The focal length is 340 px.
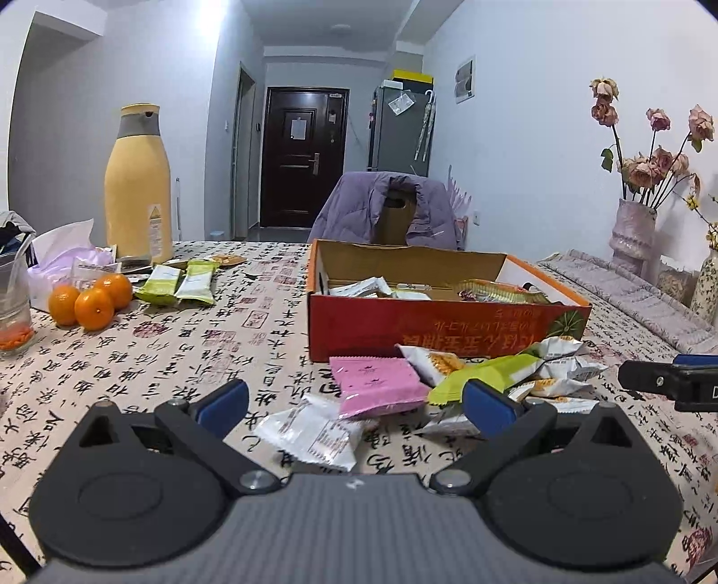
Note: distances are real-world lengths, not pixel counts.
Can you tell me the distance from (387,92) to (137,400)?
3.246 m

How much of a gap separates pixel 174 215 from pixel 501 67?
267.8 centimetres

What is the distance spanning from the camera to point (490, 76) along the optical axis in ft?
5.381

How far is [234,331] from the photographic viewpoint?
1.167 ft

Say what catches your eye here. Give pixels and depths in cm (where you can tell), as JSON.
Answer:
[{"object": "plastic cup", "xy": [14, 310]}, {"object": "green bar", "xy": [489, 375]}, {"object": "open orange cardboard box", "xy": [382, 328], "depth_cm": 30.5}, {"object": "purple jacket", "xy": [352, 206], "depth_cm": 127.4}, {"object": "pink packet", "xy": [377, 387], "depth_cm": 24.5}, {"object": "tall yellow bottle", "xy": [137, 184], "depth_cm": 47.2}]

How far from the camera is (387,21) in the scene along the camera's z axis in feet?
8.864

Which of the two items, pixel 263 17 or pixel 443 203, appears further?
pixel 263 17

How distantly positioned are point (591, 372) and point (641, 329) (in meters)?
0.357

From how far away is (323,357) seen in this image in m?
0.312

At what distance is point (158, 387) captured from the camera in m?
0.247

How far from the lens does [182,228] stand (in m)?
2.549

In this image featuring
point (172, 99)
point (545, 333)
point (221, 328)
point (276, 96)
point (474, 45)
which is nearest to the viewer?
point (545, 333)

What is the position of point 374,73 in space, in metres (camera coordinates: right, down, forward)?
(0.252, -3.223, 3.993)

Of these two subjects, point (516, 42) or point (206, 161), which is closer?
point (516, 42)

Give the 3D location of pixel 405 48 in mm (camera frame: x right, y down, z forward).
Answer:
(564, -2851, 3010)

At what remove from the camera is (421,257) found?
51.8 centimetres

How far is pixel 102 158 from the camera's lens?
2.168m

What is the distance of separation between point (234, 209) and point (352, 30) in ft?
8.494
